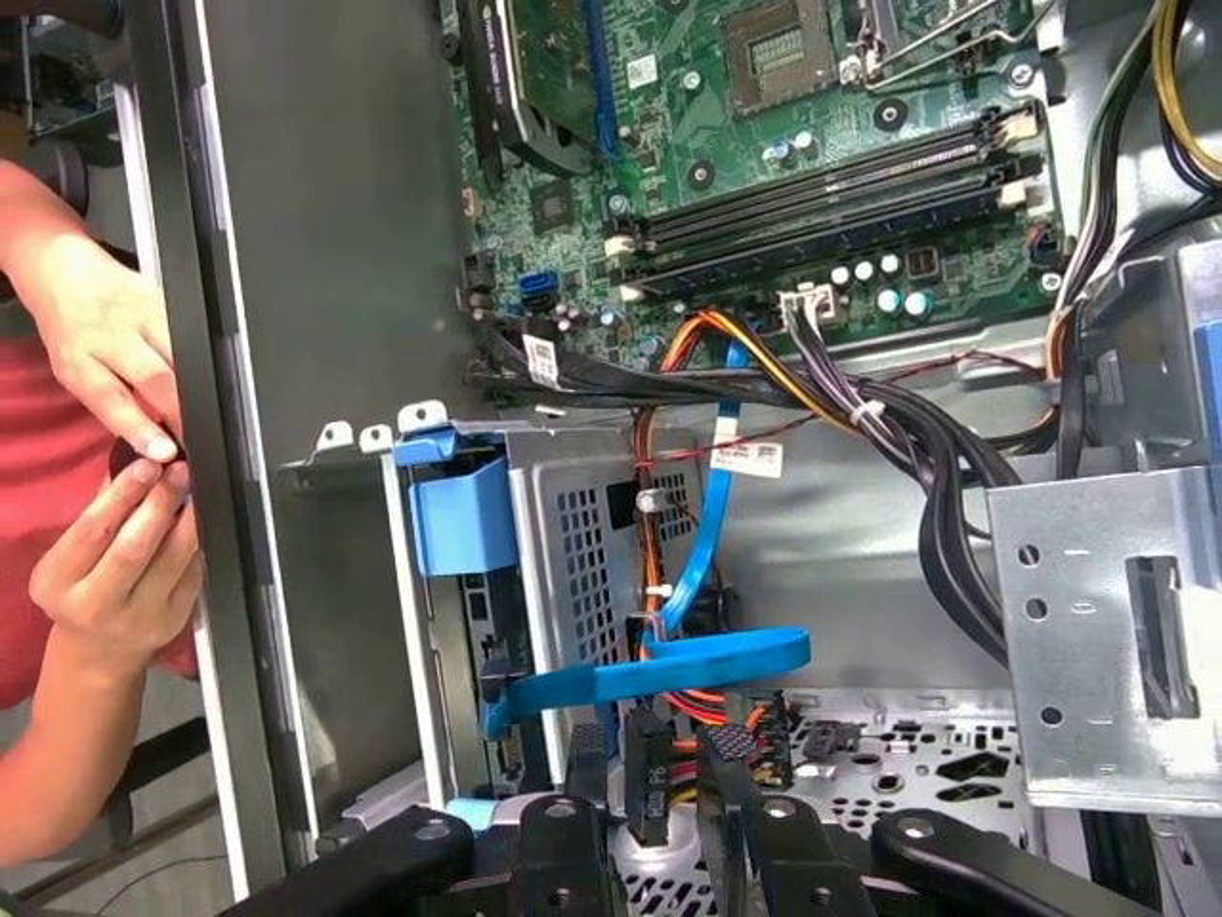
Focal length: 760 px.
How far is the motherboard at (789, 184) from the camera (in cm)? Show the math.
Actual span ≈ 25.1 cm
Opposite edges: (464, 184), (1053, 184)
Span in the image = 1053 - 464 = 589 px
Depth = focal length × actual span / span in the image = 760 × 25.1 / 589 = 32.4 cm
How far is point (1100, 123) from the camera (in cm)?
24.8
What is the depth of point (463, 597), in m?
0.21
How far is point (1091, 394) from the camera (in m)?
0.20
